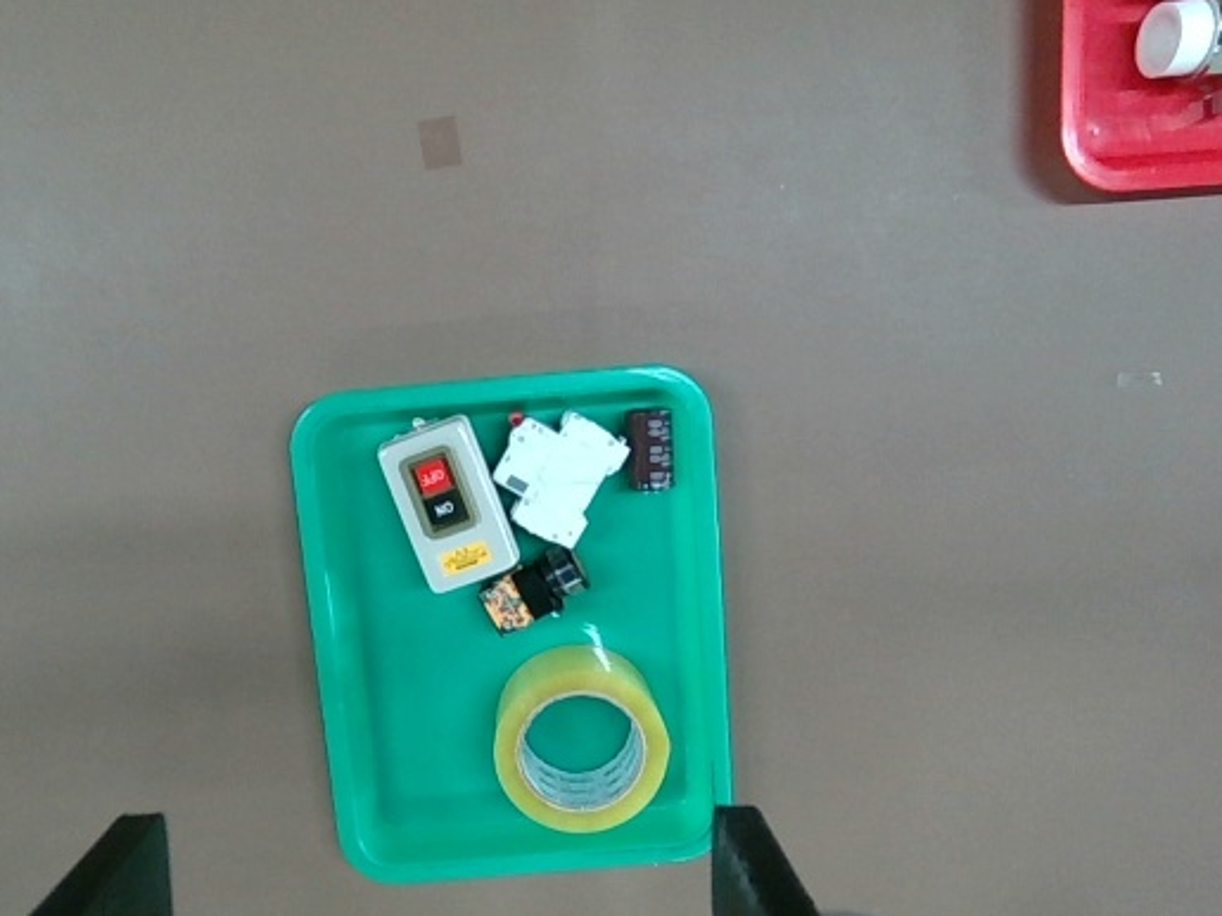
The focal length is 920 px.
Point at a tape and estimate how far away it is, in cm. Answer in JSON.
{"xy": [594, 800], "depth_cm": 59.6}
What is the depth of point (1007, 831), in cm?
64.3
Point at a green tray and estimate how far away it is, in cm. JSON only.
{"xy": [414, 665], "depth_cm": 62.4}
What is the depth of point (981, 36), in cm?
56.1
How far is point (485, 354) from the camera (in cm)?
59.2
